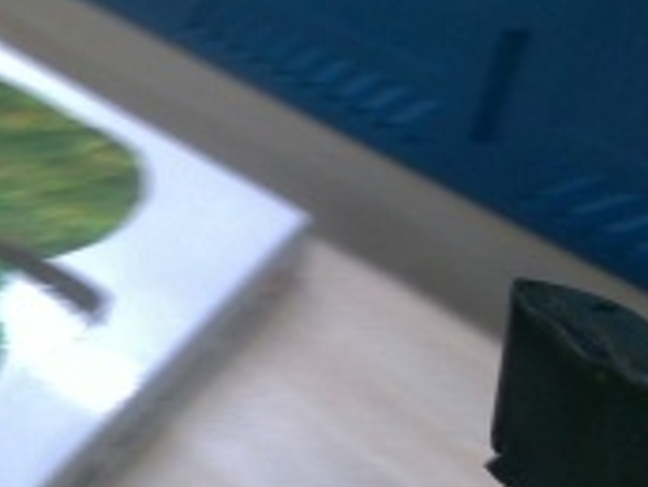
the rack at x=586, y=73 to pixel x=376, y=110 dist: 0.04 m
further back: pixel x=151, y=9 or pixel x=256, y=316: pixel x=151, y=9
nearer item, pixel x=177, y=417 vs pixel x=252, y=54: pixel x=177, y=417
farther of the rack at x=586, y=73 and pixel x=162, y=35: pixel x=162, y=35
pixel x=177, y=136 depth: 0.18 m
